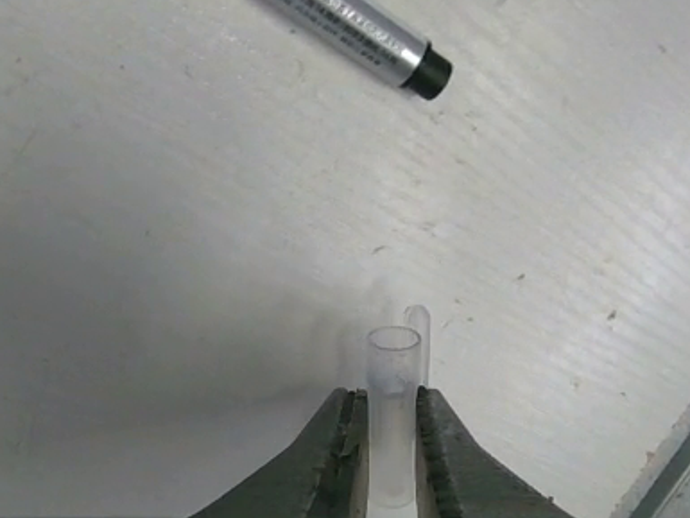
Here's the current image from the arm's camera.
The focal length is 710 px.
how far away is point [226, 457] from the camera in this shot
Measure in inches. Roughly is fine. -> 6 in
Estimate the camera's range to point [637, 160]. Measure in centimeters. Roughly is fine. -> 16 cm
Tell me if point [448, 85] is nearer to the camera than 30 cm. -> yep
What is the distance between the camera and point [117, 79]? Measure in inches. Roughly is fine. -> 5 in
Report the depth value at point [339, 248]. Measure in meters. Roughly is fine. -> 0.15 m
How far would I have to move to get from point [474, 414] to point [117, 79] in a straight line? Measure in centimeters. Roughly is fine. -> 11 cm
